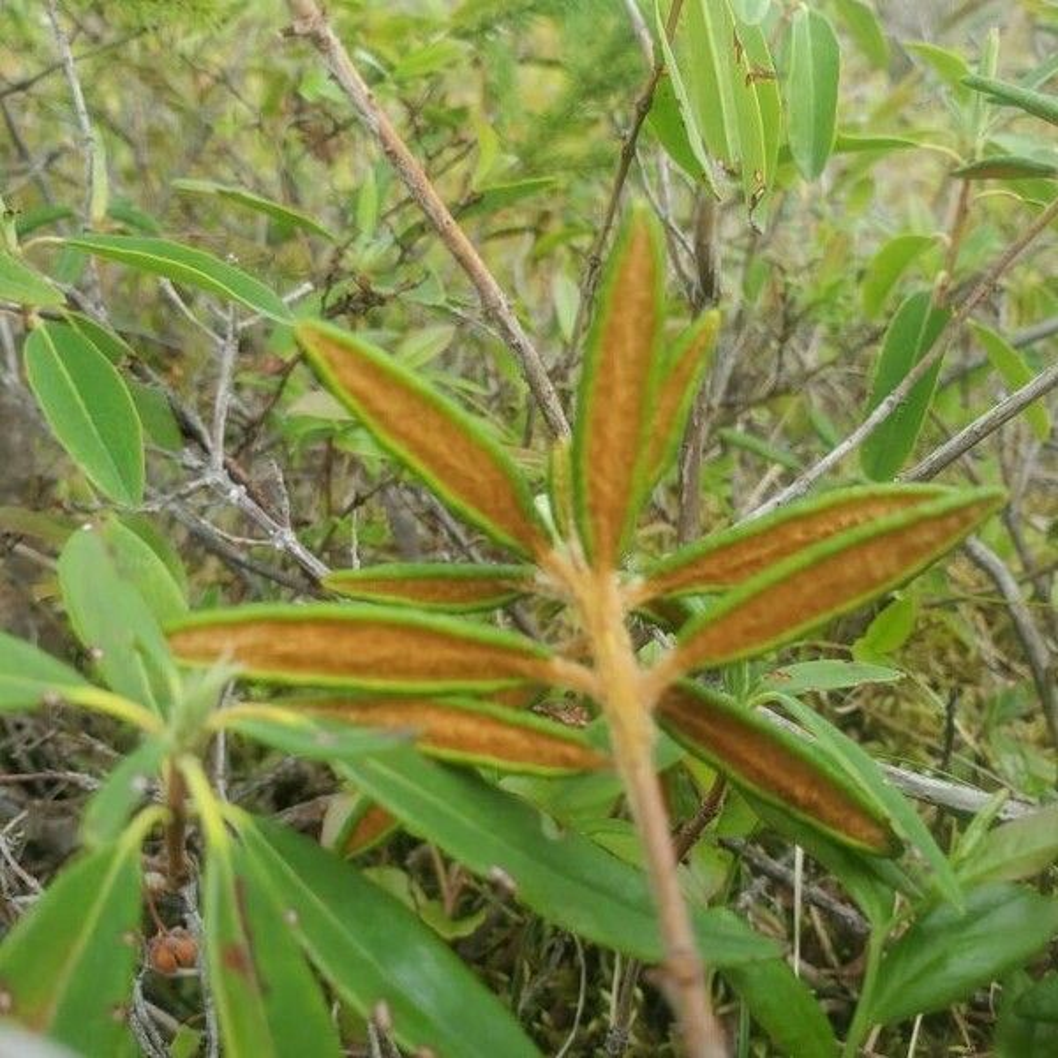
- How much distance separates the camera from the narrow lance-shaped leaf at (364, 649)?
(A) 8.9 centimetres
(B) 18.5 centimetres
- B
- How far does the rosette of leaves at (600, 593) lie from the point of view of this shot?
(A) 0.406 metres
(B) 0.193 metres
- B
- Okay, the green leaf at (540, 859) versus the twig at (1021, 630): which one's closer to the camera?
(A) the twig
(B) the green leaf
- B
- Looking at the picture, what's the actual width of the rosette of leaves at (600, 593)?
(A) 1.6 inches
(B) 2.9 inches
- B
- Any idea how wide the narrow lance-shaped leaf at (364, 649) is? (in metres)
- 0.008 metres
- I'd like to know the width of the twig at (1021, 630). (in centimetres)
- 0.3 centimetres
